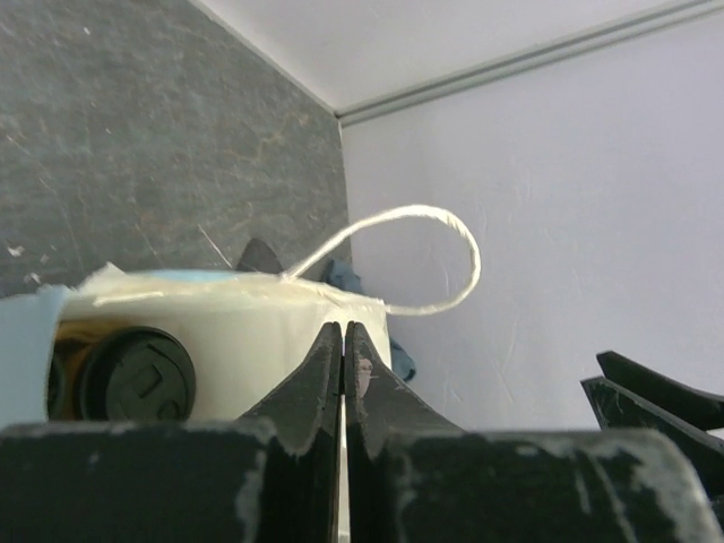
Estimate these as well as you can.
Operator: How far is the spot at [660, 299] from me, looking through this camera (mm)?
Robot: 741
Operator: Find the distance between the spot at [242, 270] and the spot at [696, 28]. (in mm)
Robot: 774
Operator: Give an estimate of the distance between the spot at [303, 334] and the spot at [216, 24]. (in mm)
Robot: 505
Operator: what depth is the spot at [696, 28] at
(in mm)
Robot: 758
Operator: how far is it the spot at [687, 236] to the spot at [660, 299]
(in mm)
Robot: 100
Operator: How much distance separates the camera from the spot at [80, 413] (mm)?
Robot: 301
